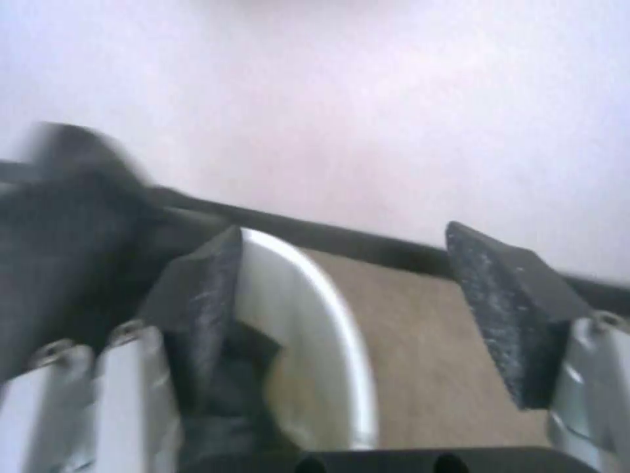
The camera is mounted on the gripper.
Comparing how far point 239,60 and point 389,18 are from the camera, the farther is point 239,60.
Comparing how far point 184,60 and point 287,30 are from the camera, the farther is point 184,60.
From the lens, point 229,93 is about 49.2 cm away.
Seen from the camera, point 347,83 lies at a depth of 43.2 cm.
The z-distance from the camera to point 299,70 is 44.1 cm.
From point 347,83 to point 389,18 it is 8.5 cm.
